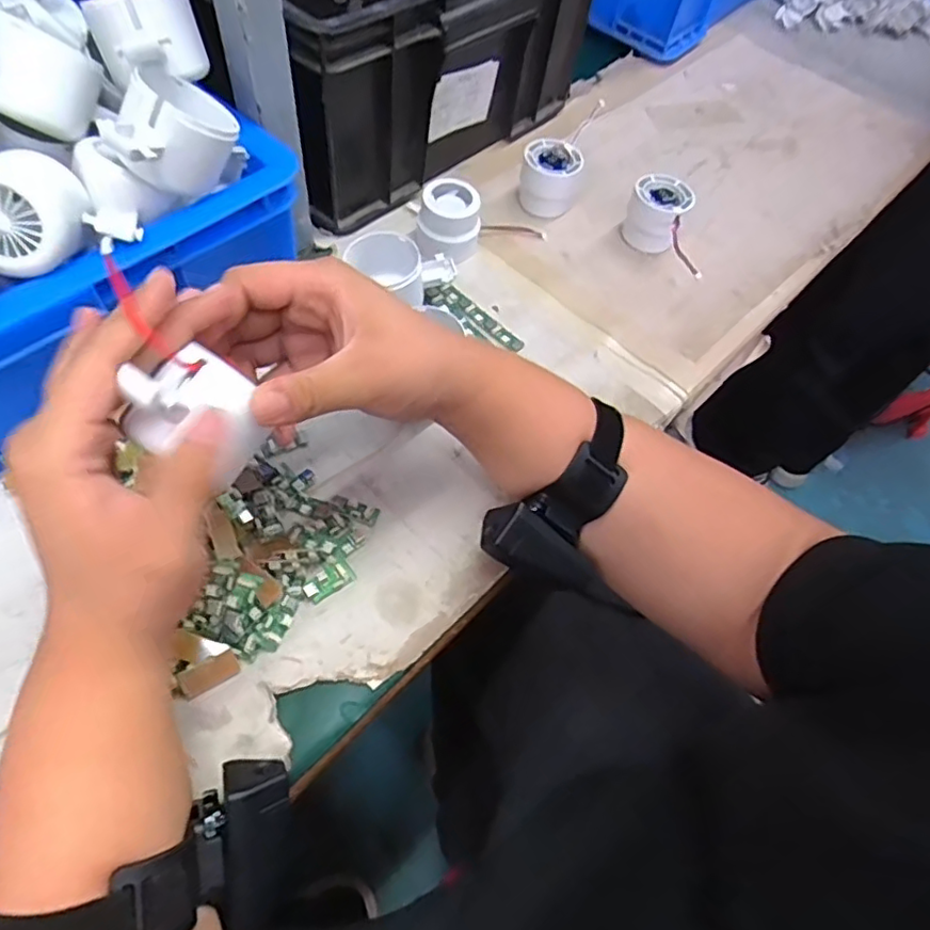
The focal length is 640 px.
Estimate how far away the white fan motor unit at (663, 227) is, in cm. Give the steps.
Endpoints: (642, 177), (699, 279)
Real span: about 10.6 cm
Span in pixels = sqrt((699 - 642)^2 + (279 - 177)^2) = 117 px
Depth = focal length * real span / span in pixels = 640 * 10.6 / 117 = 58.0 cm
